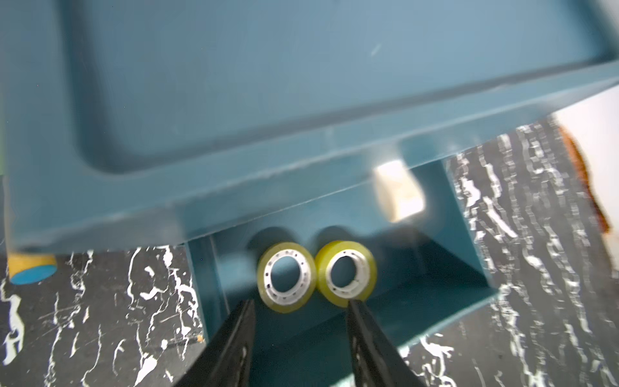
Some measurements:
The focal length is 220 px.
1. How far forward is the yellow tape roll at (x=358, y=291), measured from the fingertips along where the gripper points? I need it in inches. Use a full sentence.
The axial distance from the jaws to the yellow tape roll at (x=358, y=291) is 2.2 inches.
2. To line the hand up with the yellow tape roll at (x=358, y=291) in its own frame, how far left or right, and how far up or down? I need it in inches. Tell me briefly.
You'd move 1.7 inches to the right and 2.3 inches down.
